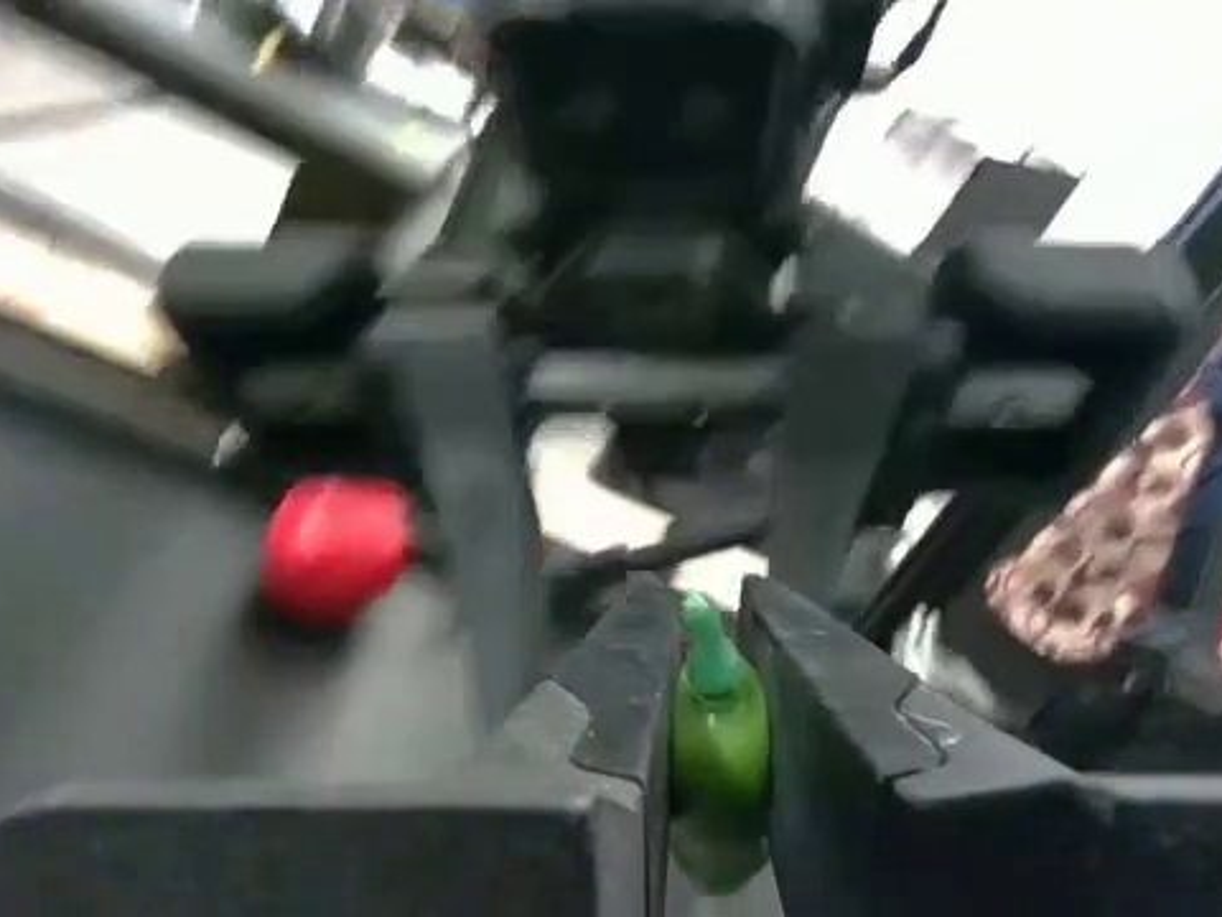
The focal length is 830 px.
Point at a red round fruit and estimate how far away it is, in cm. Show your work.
Position in the image: (339, 523)
Endpoints: (262, 546), (409, 555)
Span in the image = sqrt((409 - 262)**2 + (555 - 546)**2) = 147 px
Actual span ~ 7.0 cm
Distance = focal length * actual span / span in the image = 830 * 7.0 / 147 = 39.5 cm
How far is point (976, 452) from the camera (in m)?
0.176
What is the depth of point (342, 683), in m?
0.396
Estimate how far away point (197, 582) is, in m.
0.401
